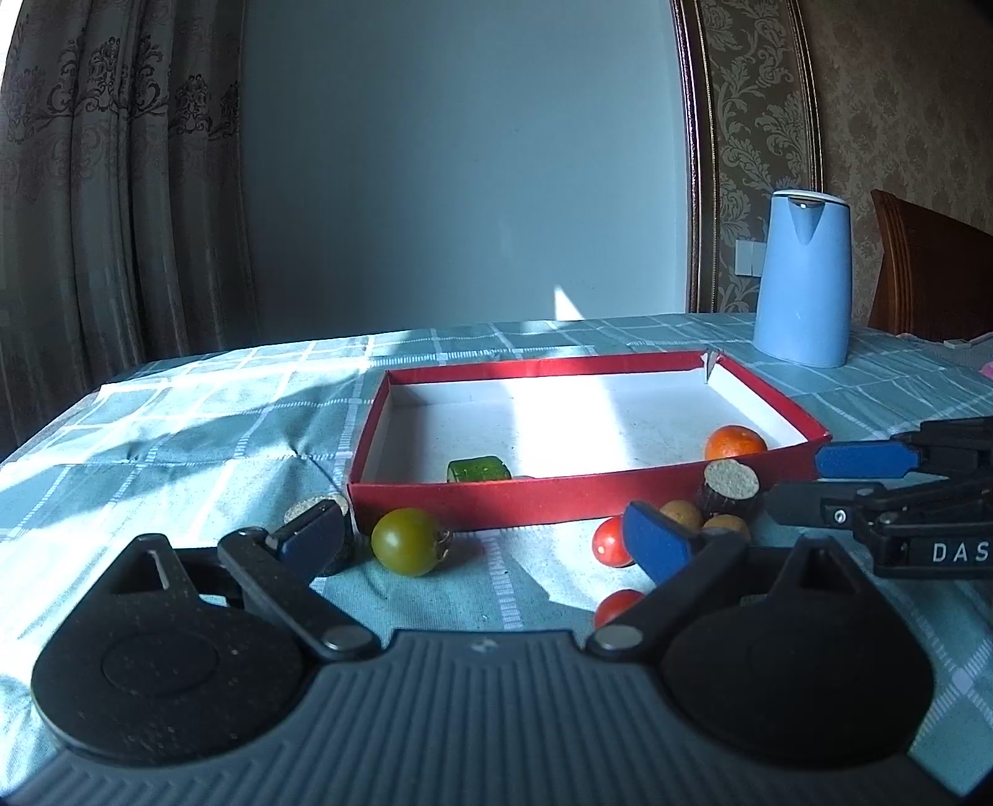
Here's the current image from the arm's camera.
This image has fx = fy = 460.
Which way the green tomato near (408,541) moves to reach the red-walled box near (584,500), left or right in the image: right.
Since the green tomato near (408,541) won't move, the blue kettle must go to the left in the image to meet it.
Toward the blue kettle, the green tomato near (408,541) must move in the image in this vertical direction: up.
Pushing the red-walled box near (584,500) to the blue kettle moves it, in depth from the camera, farther
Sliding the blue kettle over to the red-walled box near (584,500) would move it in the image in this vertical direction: down.
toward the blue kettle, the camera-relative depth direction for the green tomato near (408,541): farther
